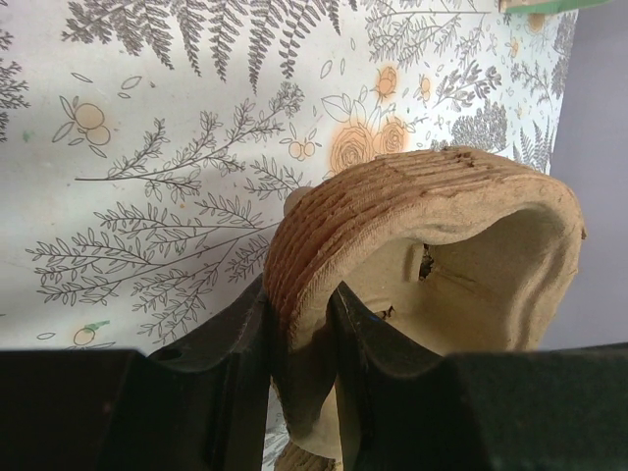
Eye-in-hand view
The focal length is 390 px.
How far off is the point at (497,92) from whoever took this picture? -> It's about 0.353 meters away.
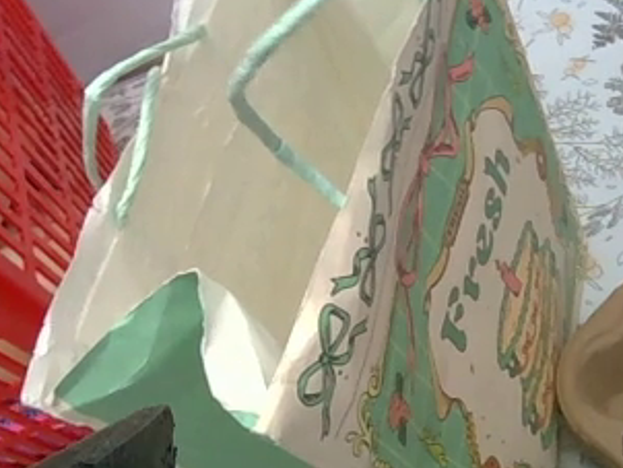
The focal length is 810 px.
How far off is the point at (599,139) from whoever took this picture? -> It's about 0.506 meters away.
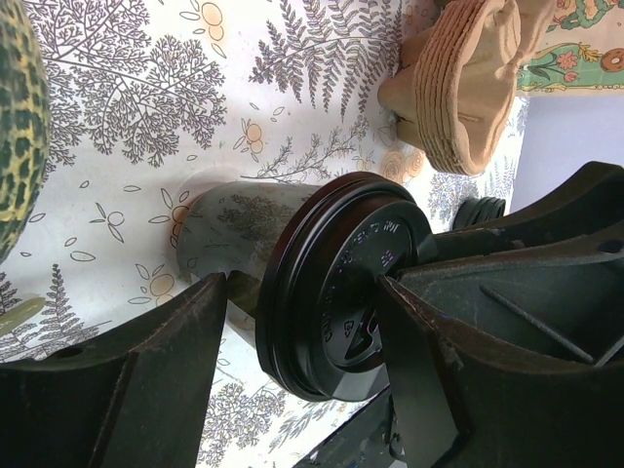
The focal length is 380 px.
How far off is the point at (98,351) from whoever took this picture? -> It's about 0.074 meters away.
